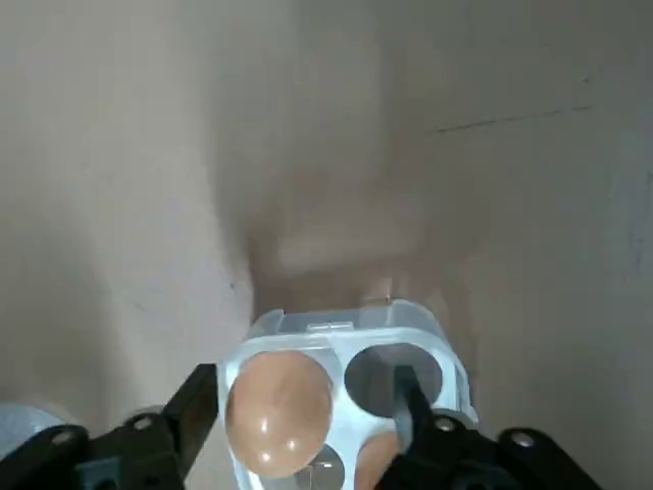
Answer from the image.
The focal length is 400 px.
> I'm checking: the brown egg near (279, 407) further than 9.7 centimetres from the camera? Write 1 for yes and 0 for no.
1
> The spot at pixel (437, 474) and the spot at pixel (34, 55): which of them is farther from the lens?
the spot at pixel (34, 55)
> What's the distance to the spot at pixel (78, 244) from the camera position? Say it as you would aloud.
nineteen centimetres
> Need depth of the spot at pixel (380, 212) from the camera. Say it as you would aloud.
eighteen centimetres
> How far does the spot at pixel (608, 415) lie from the point of view of this shot? Say it as you would aloud.
nineteen centimetres
> What's the depth of the spot at pixel (252, 261) in this frame? Say it as you would aloud.
nineteen centimetres
> need distance the spot at pixel (78, 244) to the brown egg near (279, 407)
Say it as you would aloud.
fourteen centimetres
